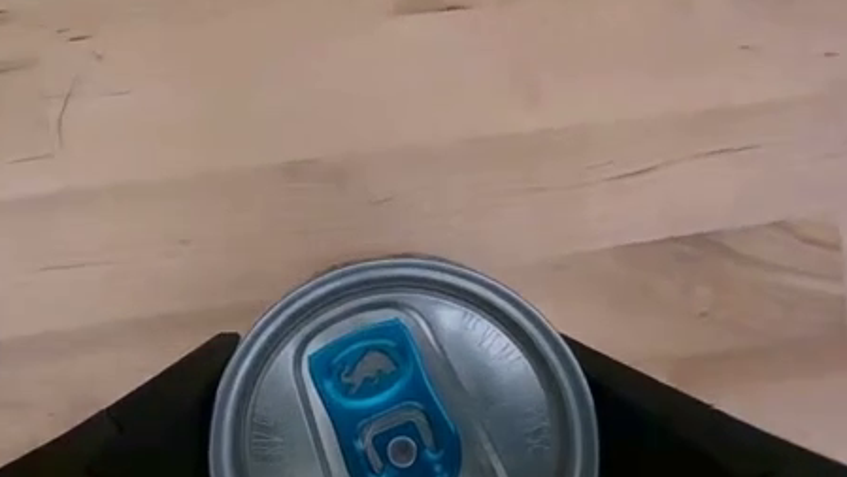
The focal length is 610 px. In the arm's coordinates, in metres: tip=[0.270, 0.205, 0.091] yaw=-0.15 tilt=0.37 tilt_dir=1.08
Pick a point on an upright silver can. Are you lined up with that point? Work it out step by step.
Upright silver can: at (400, 421)
Going straight down, the gripper lands at: (395, 353)
Error right in the picture ≈ -0.007 m
Error up in the picture ≈ -0.002 m
Picture right, in the arm's axes = (cos(yaw), sin(yaw)) = (cos(-0.15), sin(-0.15)) = (0.989, -0.149)
Picture up, in the arm's axes = (-sin(yaw), cos(yaw)) = (0.149, 0.989)
Move = error right × picture right + error up × picture up = -0.007 × (0.989, -0.149) + (-0.002) × (0.149, 0.989) = (-0.007, -0.001) m
Target = tip + move = (0.270, 0.205) + (-0.007, -0.001) = (0.263, 0.204) m
Distance to move = √((-0.007)² + (-0.001)²) = 0.007 m
Lined up (within 0.02 m)? 0.007 < 0.02, so yes
